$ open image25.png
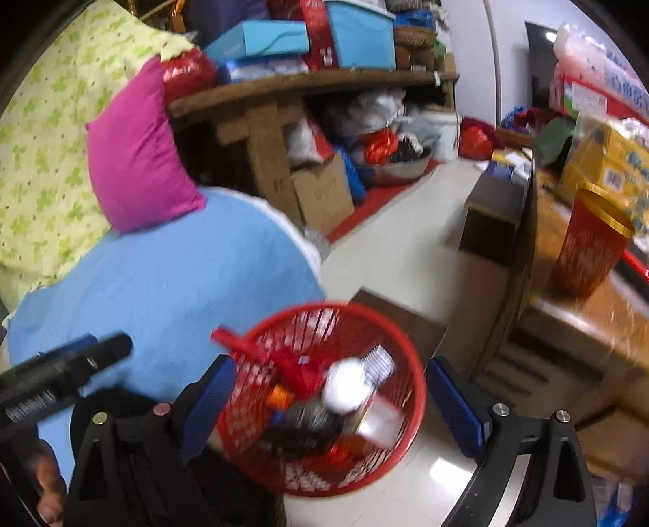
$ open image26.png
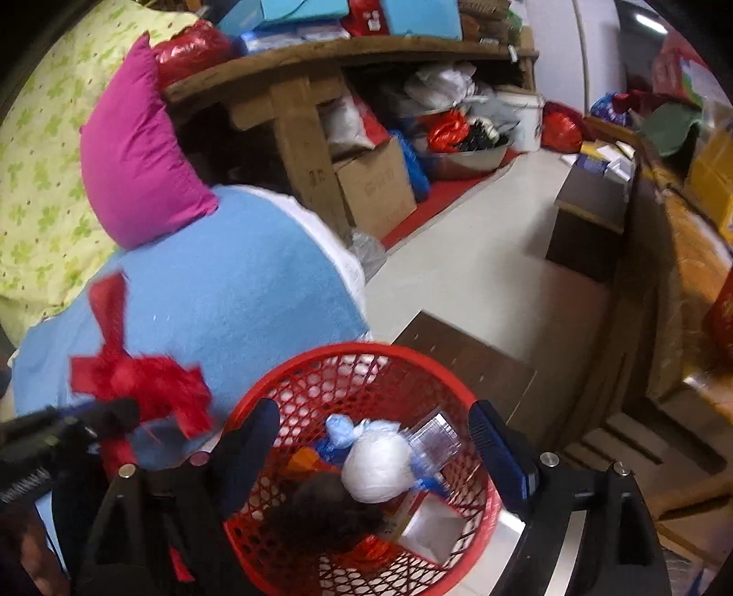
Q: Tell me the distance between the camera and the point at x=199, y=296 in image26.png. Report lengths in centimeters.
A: 26.3
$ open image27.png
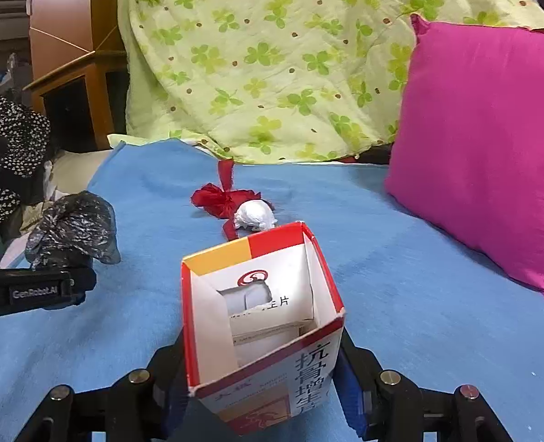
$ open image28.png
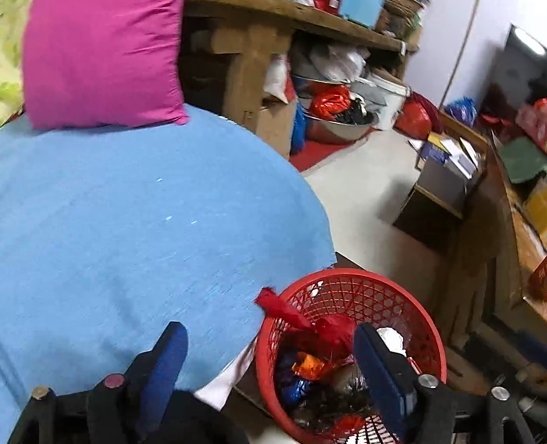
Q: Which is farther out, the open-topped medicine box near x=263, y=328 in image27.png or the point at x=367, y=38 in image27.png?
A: point at x=367, y=38 in image27.png
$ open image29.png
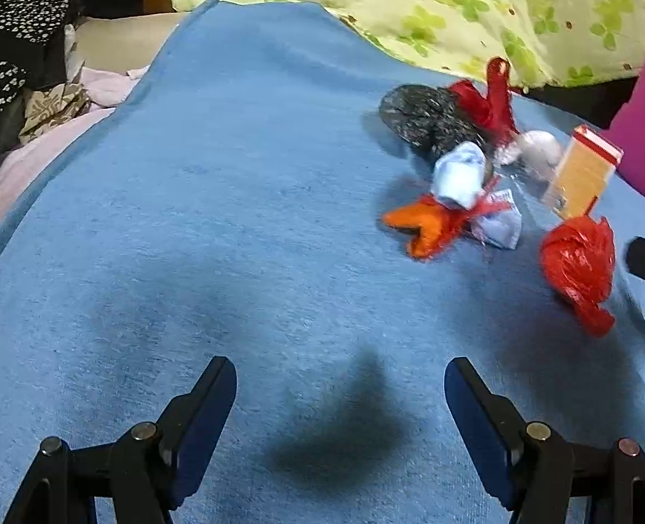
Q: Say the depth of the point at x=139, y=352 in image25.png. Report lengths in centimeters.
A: 24.2
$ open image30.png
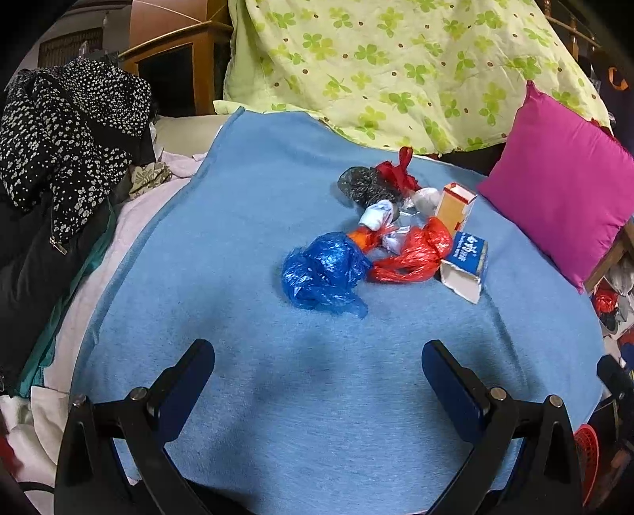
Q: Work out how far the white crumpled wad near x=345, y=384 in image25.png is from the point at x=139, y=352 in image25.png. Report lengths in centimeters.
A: 26.0
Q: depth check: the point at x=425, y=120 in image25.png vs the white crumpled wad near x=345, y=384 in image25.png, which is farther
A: point at x=425, y=120 in image25.png
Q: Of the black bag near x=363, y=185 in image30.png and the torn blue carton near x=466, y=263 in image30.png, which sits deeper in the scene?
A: black bag
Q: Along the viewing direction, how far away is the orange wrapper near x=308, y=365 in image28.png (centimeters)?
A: 29.2
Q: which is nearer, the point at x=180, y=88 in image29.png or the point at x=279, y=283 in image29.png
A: point at x=279, y=283 in image29.png
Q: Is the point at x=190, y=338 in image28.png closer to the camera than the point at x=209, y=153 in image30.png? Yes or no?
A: Yes
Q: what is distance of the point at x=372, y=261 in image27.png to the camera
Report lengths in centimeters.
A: 33.6
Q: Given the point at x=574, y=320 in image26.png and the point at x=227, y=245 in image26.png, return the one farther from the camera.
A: point at x=574, y=320 in image26.png
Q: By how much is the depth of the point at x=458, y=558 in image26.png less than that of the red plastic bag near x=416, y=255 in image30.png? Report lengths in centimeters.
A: 12.4
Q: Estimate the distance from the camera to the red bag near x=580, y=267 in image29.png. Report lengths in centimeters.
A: 16.6
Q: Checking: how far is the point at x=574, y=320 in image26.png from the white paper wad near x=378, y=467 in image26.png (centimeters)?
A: 65.2
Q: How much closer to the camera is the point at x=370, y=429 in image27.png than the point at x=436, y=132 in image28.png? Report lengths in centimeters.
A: 160.8
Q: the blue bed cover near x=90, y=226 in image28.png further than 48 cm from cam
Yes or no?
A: No
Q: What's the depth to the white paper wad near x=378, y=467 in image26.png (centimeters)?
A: 18.0
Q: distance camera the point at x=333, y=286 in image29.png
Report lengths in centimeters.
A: 19.1
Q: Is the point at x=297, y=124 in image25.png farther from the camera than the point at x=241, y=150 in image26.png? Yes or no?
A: No
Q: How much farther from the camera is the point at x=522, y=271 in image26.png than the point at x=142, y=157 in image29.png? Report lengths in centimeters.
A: 44.9
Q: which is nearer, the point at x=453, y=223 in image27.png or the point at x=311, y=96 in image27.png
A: point at x=453, y=223 in image27.png
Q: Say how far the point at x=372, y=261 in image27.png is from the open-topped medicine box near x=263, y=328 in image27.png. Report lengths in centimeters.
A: 26.0
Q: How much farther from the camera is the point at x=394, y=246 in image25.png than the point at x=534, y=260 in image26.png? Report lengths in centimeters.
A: 19.7
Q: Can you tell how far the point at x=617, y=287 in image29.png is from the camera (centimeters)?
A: 20.2
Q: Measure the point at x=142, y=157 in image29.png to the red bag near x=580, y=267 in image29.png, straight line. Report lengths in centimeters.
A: 34.3
